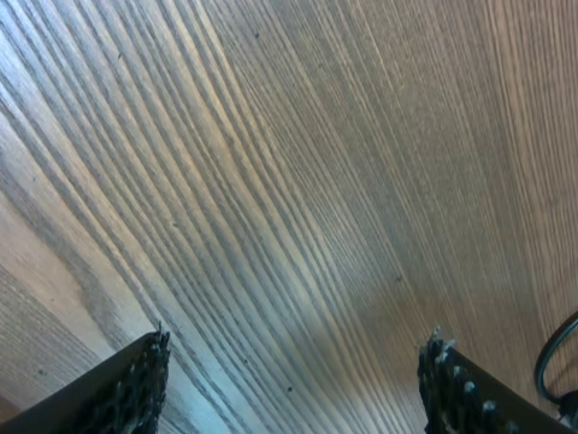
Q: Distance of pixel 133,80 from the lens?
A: Seen from the camera, pixel 133,80 lies at a depth of 0.174m.
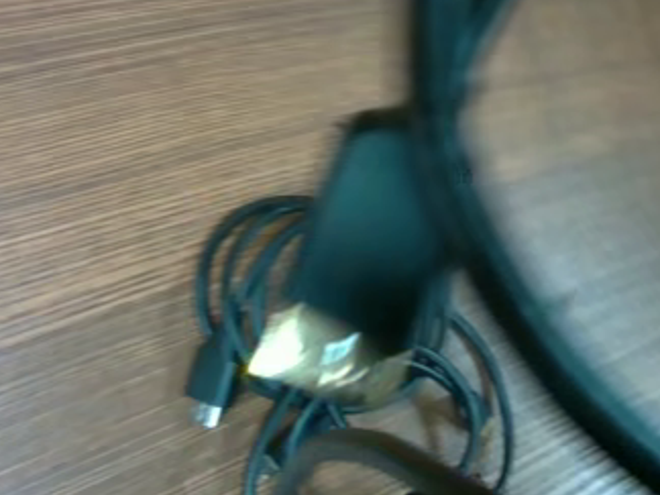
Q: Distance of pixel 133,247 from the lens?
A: Seen from the camera, pixel 133,247 lies at a depth of 0.305m.
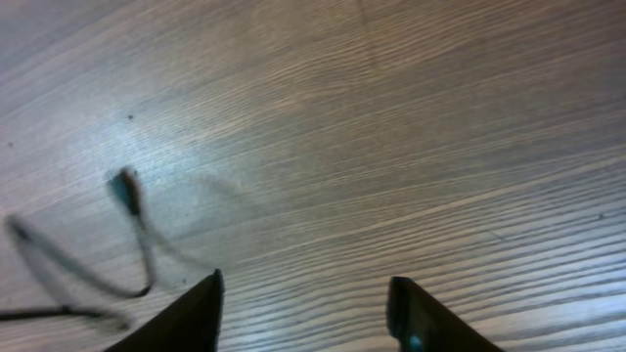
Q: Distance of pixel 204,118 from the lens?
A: Seen from the camera, pixel 204,118 lies at a depth of 0.302m.
